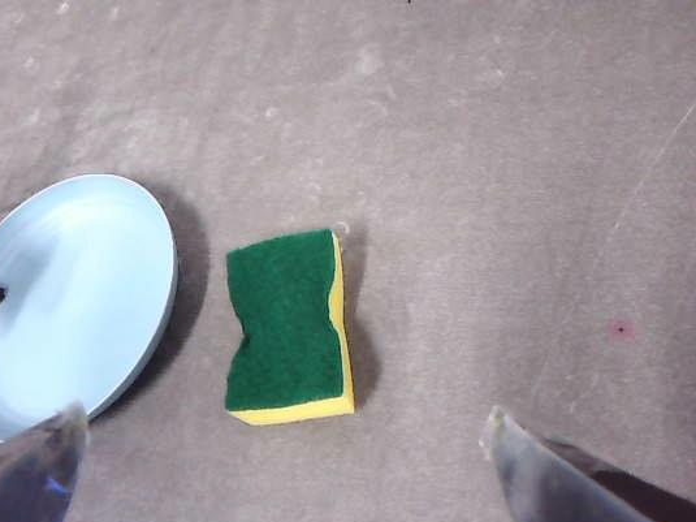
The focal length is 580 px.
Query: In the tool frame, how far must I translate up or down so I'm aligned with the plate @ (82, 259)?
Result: down by 4.9 cm
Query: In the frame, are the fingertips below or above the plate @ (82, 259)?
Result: below
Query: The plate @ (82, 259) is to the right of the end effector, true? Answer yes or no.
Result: no
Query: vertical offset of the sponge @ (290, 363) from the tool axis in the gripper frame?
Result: down by 6.3 cm
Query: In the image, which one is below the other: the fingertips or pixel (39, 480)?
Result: pixel (39, 480)
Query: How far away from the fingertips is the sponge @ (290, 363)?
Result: 17.0 cm
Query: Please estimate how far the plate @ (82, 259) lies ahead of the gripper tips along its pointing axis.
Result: 30.1 cm
